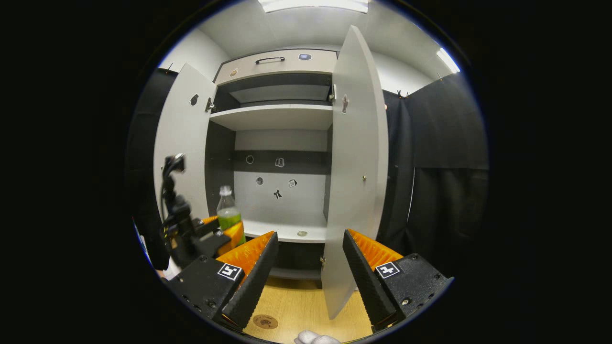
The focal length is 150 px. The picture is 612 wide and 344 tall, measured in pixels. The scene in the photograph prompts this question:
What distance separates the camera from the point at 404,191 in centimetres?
100.7

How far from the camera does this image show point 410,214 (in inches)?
39.09

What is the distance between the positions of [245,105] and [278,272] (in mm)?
962

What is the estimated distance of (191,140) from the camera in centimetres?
33.9

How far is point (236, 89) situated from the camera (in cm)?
42.9

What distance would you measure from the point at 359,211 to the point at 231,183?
0.652 metres

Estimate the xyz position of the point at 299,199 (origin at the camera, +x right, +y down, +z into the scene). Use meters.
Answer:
(-0.037, 0.090, 0.724)

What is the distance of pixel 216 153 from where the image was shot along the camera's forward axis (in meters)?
0.514

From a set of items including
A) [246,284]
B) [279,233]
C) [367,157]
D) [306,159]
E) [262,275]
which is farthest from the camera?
[306,159]

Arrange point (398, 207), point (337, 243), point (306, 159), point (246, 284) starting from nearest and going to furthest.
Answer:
1. point (246, 284)
2. point (337, 243)
3. point (306, 159)
4. point (398, 207)

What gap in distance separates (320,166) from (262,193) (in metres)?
0.330

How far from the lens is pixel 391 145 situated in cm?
96.5

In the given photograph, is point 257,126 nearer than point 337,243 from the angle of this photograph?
No

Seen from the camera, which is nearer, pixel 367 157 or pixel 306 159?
pixel 367 157

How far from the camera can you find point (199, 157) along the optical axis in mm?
401

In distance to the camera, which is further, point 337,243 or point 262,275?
point 337,243

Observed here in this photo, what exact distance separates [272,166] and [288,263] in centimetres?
54.1

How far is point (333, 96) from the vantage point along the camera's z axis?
37.2 centimetres

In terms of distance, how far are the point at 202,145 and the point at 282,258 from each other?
652 mm

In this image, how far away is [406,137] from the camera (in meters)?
0.945

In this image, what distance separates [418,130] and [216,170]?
1.477 meters

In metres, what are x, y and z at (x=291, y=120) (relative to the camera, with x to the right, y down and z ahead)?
(-0.056, -0.276, 0.504)

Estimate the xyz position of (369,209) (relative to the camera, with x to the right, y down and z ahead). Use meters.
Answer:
(0.084, 0.040, 0.177)
